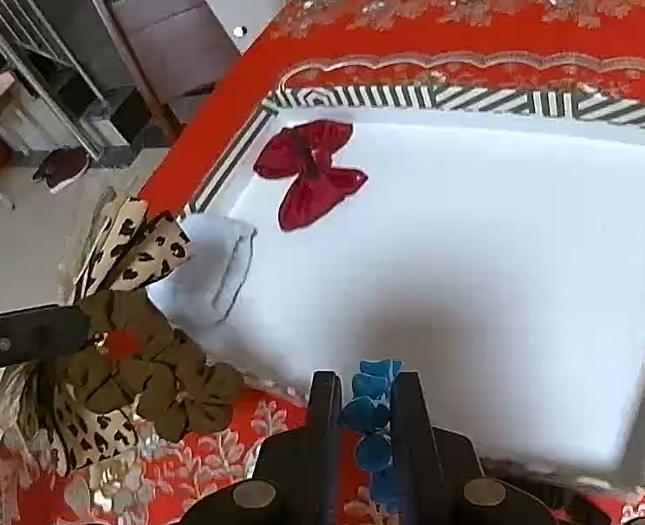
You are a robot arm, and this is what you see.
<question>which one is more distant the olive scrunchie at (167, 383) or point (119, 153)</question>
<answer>point (119, 153)</answer>
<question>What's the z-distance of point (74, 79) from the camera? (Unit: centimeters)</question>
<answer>roughly 212.0 cm</answer>
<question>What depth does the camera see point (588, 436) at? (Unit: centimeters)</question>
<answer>roughly 22.0 cm</answer>
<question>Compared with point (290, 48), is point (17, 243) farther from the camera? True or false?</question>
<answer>true</answer>
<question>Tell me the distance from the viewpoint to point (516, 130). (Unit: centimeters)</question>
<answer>roughly 34.3 cm</answer>
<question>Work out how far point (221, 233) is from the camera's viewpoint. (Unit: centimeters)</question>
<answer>roughly 35.5 cm</answer>
